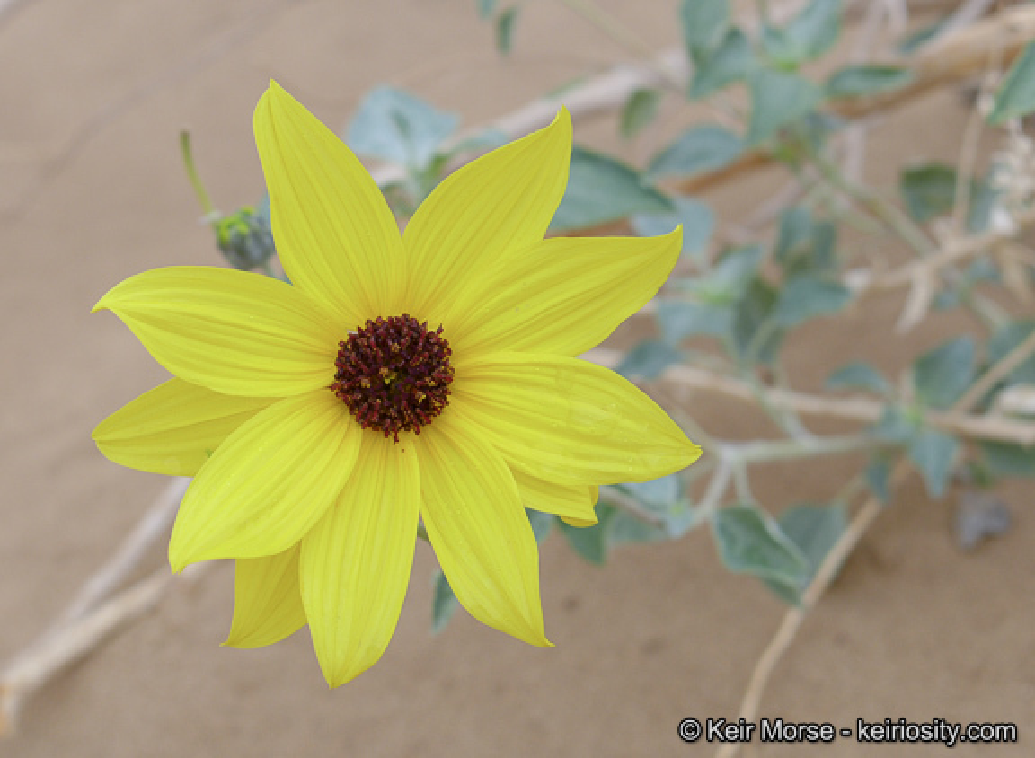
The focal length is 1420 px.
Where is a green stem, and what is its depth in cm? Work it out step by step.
Location: (194, 175)
Opposite edges: (180, 133), (212, 221)
Span in pixels = sqrt((212 - 180)**2 + (221 - 133)**2) = 94 px
Physical span ~ 1.3 cm
Depth = focal length * physical span / span in pixels = 1420 * 1.3 / 94 = 19.6 cm
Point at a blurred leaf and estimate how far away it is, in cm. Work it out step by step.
Location: (604, 193)
Opposite edges: (565, 194), (667, 198)
Span in pixels = sqrt((667 - 565)**2 + (198 - 194)**2) = 102 px
Physical span ~ 1.8 cm
Depth = focal length * physical span / span in pixels = 1420 * 1.8 / 102 = 25.1 cm
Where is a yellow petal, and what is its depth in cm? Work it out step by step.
Location: (362, 559)
Opposite edges: (333, 687), (390, 440)
Span in pixels = sqrt((390 - 333)**2 + (687 - 440)**2) = 253 px
Physical span ~ 3.1 cm
Depth = focal length * physical span / span in pixels = 1420 * 3.1 / 253 = 17.4 cm
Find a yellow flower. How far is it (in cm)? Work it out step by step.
Location: (390, 390)
Opposite edges: (169, 546), (676, 234)
Span in pixels = sqrt((676 - 169)**2 + (546 - 234)**2) = 595 px
Physical span ~ 7.6 cm
Depth = focal length * physical span / span in pixels = 1420 * 7.6 / 595 = 18.1 cm
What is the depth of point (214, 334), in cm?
17.6
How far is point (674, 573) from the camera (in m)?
0.31
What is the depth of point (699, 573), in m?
0.31
